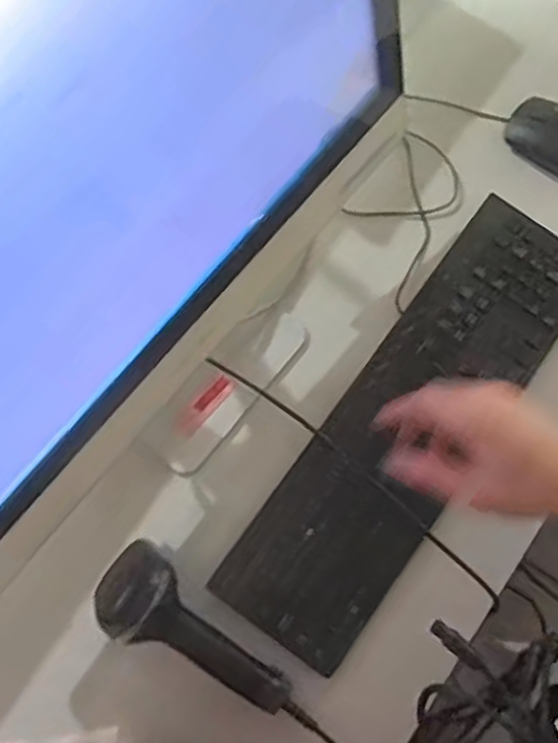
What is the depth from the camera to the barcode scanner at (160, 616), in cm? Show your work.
Edges: (119, 554), (275, 713)
True size across the view ≈ 17.2 cm
Size in pixels = sqrt((275 - 119)^2 + (713 - 554)^2) = 223 px
Focal length ≈ 720 px
Distance from the camera = focal length * true size / size in pixels = 720 * 17.2 / 223 = 55.5 cm
